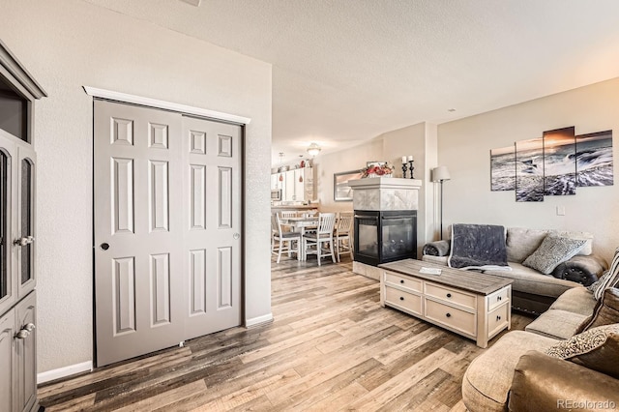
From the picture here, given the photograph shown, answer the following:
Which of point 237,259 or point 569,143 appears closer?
point 237,259

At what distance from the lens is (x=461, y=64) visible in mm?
2762

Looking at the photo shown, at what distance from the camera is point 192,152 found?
7.70ft

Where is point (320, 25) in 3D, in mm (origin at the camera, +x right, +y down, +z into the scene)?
(92, -1488, 2166)

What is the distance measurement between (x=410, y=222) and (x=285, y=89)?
308 cm

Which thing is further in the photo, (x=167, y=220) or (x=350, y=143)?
(x=350, y=143)

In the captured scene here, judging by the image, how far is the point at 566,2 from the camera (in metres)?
1.89

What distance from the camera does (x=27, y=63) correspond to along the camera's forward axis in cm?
175

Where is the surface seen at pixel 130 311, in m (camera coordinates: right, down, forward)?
(-1.42, 0.84, 2.08)

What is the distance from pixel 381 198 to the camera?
14.2 feet

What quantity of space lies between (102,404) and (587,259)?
4437mm

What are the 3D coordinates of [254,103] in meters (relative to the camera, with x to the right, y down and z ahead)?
(-0.55, -1.04, 2.66)

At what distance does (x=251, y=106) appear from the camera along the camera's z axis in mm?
2645

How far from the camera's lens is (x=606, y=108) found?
3113mm

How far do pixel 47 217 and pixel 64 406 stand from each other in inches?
47.2

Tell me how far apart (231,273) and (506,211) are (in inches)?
159

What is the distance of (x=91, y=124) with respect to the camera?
6.35 feet

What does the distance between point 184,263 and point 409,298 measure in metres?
2.31

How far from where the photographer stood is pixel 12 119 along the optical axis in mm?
1503

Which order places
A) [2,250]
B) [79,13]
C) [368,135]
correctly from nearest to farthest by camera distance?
[2,250] → [79,13] → [368,135]

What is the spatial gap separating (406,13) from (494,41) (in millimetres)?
964

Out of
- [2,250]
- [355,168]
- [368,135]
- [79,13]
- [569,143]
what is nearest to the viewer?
[2,250]

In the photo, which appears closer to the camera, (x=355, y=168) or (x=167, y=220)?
(x=167, y=220)
